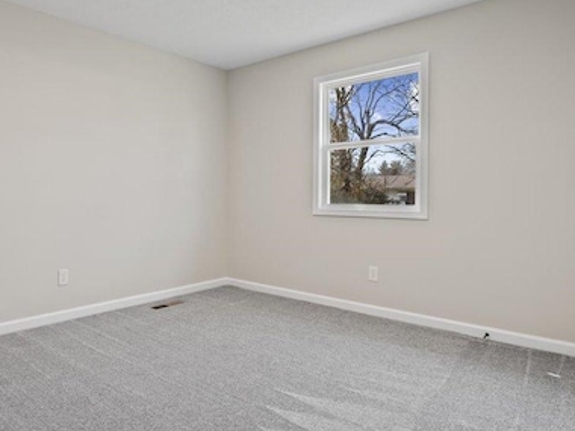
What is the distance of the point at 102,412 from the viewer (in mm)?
2057

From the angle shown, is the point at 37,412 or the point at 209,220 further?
the point at 209,220

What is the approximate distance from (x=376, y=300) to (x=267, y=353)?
1.35 m

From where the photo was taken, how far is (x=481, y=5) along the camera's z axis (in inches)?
133

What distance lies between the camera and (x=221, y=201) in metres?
4.99

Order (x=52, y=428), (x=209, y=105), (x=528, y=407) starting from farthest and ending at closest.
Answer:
1. (x=209, y=105)
2. (x=528, y=407)
3. (x=52, y=428)

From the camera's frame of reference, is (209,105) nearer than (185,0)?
No

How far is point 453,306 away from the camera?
11.8ft

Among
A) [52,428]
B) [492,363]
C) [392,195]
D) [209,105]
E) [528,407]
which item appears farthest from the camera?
[209,105]

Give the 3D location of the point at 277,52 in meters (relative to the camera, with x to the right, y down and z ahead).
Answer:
(-0.12, -1.63, 4.40)

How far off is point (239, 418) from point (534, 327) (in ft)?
7.31

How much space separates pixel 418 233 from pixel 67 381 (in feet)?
9.05

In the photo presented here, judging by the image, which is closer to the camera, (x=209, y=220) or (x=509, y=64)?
(x=509, y=64)

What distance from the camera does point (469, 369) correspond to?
9.33ft

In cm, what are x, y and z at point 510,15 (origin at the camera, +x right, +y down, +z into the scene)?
(152, -139, 328)

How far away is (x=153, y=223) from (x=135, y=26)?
1.79m

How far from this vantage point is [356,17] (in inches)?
141

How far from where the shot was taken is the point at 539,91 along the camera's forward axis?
3.19 m

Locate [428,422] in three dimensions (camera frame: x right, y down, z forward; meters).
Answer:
(0.63, 0.95, 2.18)

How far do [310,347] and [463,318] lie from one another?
1.23 m

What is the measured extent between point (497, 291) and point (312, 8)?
247 centimetres

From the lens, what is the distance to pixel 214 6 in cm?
328

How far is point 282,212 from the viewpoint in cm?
457
